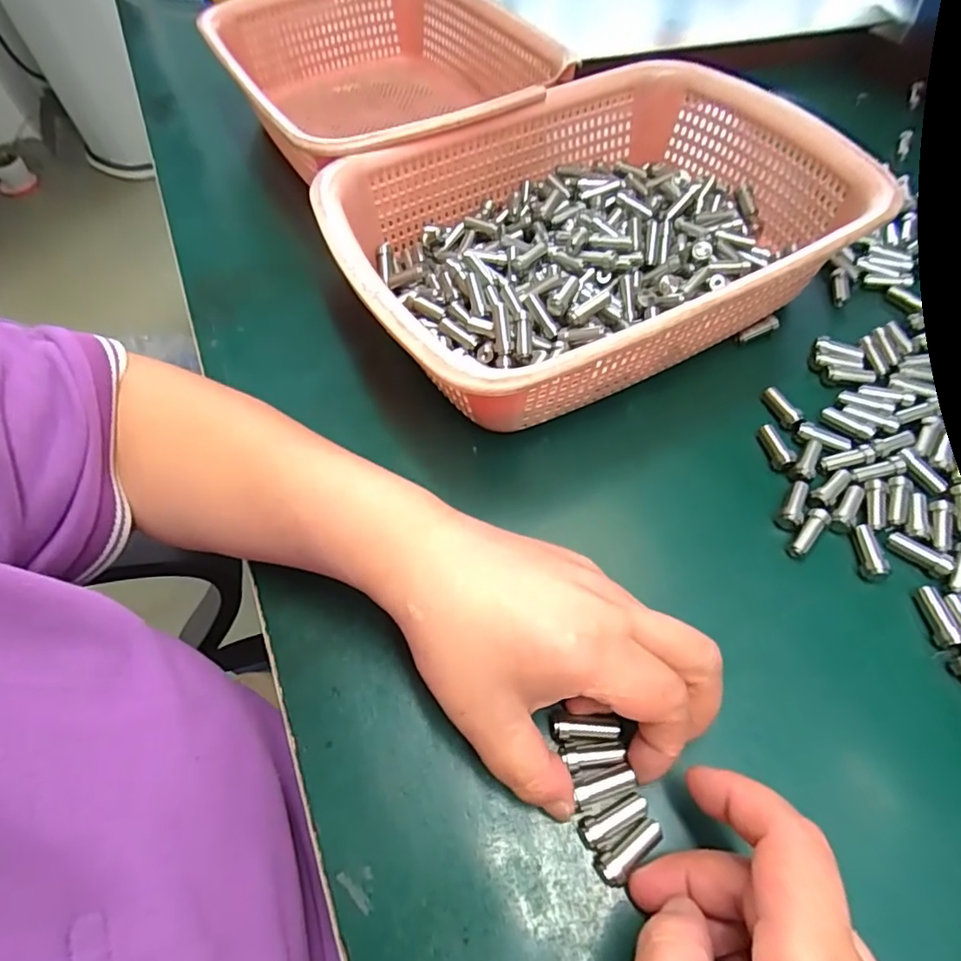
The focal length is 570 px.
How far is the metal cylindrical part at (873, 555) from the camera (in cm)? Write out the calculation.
Edge pixels: (856, 526), (880, 580)
True size ≈ 2.8 cm
Size in pixels = sqrt((880 - 856)^2 + (580 - 526)^2) = 59 px
Distance = focal length * true size / size in pixels = 570 * 2.8 / 59 = 27.1 cm
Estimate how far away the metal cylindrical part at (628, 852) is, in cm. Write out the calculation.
Edge pixels: (600, 878), (661, 828)
True size ≈ 2.9 cm
Size in pixels = sqrt((661 - 600)^2 + (878 - 828)^2) = 79 px
Distance = focal length * true size / size in pixels = 570 * 2.9 / 79 = 20.9 cm
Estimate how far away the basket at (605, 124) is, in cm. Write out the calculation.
Edge pixels: (373, 314), (862, 149)
True size ≈ 31.5 cm
Size in pixels = sqrt((862 - 373)^2 + (314 - 149)^2) = 516 px
Distance = focal length * true size / size in pixels = 570 * 31.5 / 516 = 34.8 cm
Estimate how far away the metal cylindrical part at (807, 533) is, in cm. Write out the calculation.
Edge pixels: (824, 508), (796, 558)
True size ≈ 2.8 cm
Size in pixels = sqrt((824 - 796)^2 + (558 - 508)^2) = 57 px
Distance = focal length * true size / size in pixels = 570 * 2.8 / 57 = 28.0 cm
